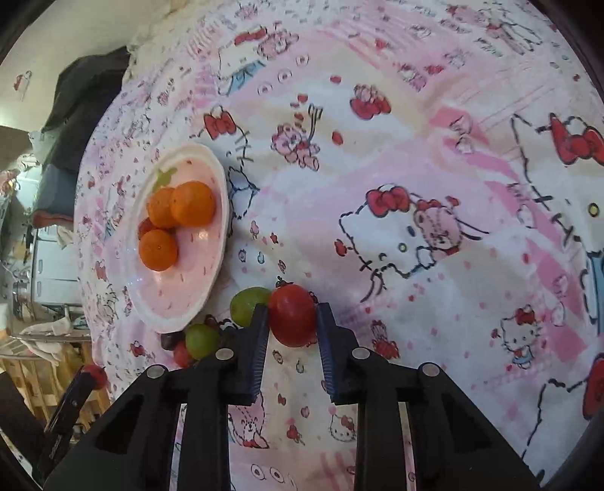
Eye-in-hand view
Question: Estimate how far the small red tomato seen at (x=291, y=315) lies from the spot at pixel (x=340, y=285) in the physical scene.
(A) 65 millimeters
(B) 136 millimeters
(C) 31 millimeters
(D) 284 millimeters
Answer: C

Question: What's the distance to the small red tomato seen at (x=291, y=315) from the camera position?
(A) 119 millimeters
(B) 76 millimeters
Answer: A

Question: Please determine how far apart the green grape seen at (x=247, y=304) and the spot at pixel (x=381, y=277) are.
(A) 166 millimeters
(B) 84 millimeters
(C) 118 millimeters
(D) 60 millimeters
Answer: B

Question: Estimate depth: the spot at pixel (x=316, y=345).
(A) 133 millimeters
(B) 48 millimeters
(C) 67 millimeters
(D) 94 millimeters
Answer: A

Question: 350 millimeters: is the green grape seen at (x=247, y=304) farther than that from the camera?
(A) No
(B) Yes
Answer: A

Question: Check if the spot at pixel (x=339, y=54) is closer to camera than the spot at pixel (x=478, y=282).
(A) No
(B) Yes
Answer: A

